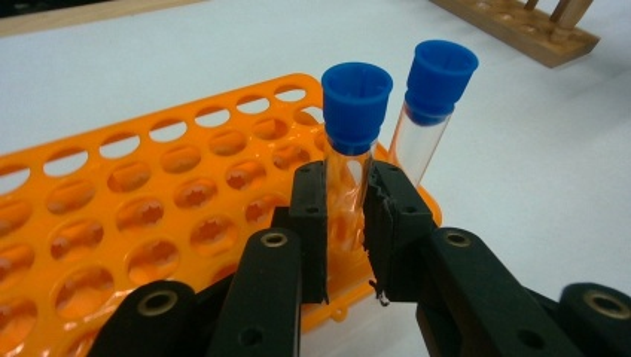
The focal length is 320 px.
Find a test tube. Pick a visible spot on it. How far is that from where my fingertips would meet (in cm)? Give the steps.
Where the fingertips would meet: at (343, 200), depth: about 11.4 cm
Test tube: at (445, 63), depth: about 8.4 cm
Forward = object depth - fingertip depth = 8.4 - 11.4 = -3.0 cm
Right of the fingertips: about 2.4 cm
Down from the fingertips: about -3.8 cm
Straight-line distance = sqrt(forward^2 + right^2 + down^2) = sqrt((-3.0)^2 + 2.4^2 + (-3.8)^2) = 5.4 cm
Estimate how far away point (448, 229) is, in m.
0.076
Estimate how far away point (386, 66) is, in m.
0.294
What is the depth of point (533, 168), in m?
0.220
